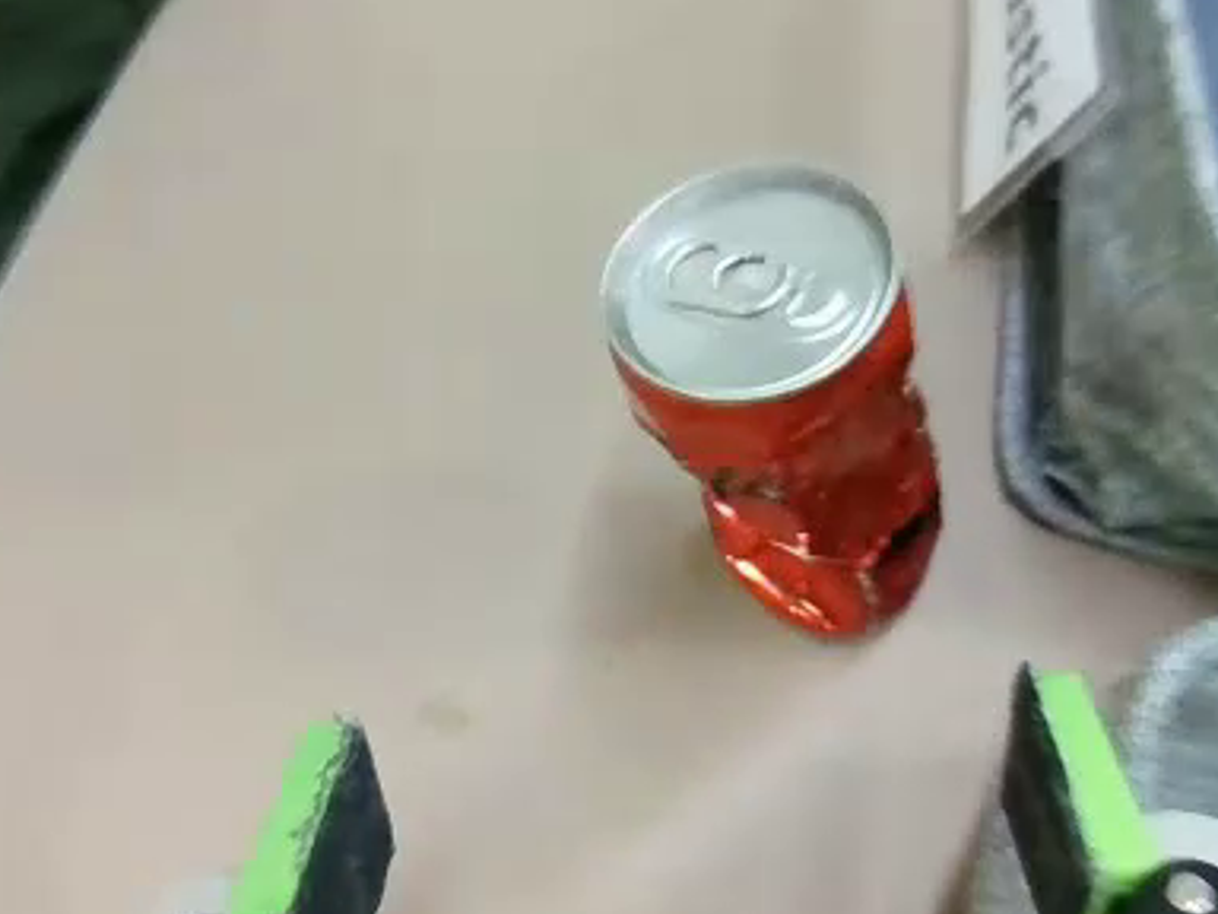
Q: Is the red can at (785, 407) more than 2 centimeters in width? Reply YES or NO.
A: YES
